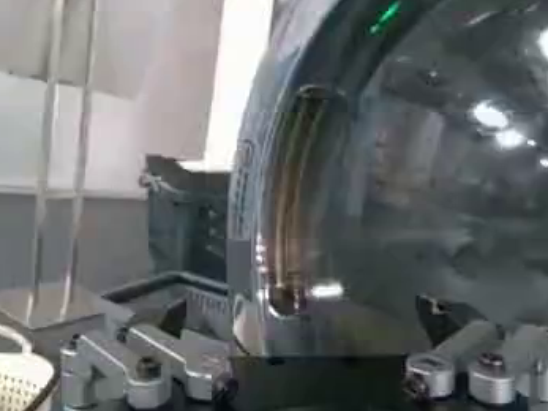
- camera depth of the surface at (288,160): 41.5 cm
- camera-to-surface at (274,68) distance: 40.2 cm
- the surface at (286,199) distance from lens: 42.1 cm
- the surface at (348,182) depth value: 42.4 cm
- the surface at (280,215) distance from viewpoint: 42.1 cm
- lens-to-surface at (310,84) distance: 39.3 cm
